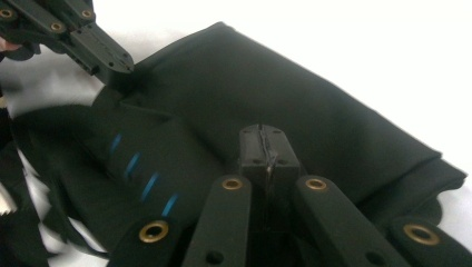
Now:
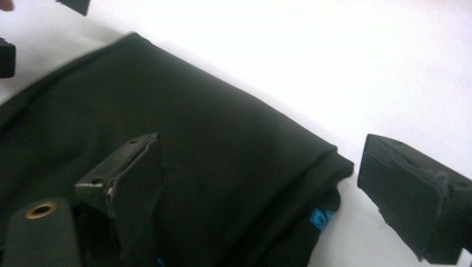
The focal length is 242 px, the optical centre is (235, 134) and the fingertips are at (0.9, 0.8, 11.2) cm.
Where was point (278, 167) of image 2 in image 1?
[366, 167]
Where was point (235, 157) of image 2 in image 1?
[316, 152]
